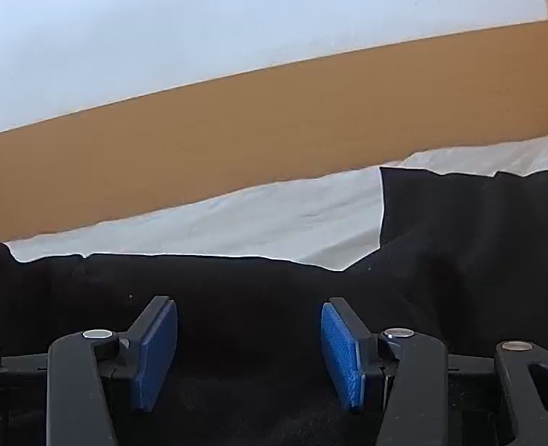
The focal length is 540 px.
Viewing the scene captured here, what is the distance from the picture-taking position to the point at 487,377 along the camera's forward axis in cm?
8.8

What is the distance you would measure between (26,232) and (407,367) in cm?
109.5

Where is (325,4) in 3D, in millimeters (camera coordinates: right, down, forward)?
(95, -386, 933)

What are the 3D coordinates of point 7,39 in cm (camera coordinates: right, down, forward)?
(-53.8, -36.5, 99.2)

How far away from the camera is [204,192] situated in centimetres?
99.8

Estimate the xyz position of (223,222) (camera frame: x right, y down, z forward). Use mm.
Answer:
(-76, 0, 843)

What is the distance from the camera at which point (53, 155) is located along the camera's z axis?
1012 millimetres

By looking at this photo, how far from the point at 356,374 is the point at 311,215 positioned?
2.255 feet

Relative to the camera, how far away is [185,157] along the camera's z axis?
98.8cm

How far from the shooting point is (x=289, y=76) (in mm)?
939

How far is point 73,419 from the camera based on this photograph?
0.070 m

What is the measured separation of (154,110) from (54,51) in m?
0.251

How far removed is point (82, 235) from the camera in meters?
0.968

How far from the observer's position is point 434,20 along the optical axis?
92.2 centimetres

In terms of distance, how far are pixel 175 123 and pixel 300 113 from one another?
0.731ft

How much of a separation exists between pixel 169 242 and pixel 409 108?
0.464 metres

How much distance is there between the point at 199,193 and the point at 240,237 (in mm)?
261

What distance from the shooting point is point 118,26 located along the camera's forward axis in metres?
0.971
